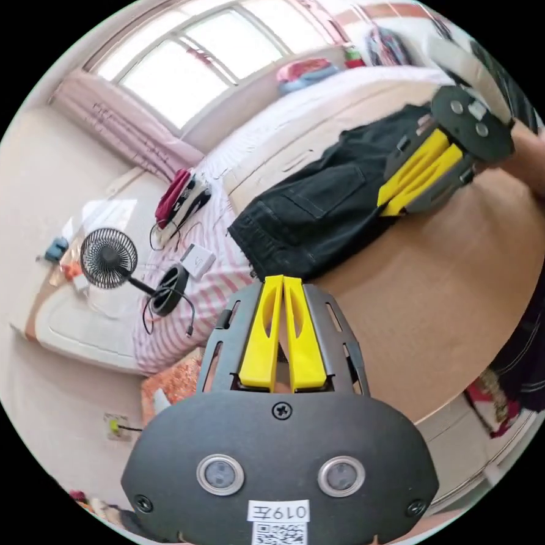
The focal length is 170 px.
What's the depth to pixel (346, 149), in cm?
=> 51
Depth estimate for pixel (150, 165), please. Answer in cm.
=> 234
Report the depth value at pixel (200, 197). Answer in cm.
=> 121
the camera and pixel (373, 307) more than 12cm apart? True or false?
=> true
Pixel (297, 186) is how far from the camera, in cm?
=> 53
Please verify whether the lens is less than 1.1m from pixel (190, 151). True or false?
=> false
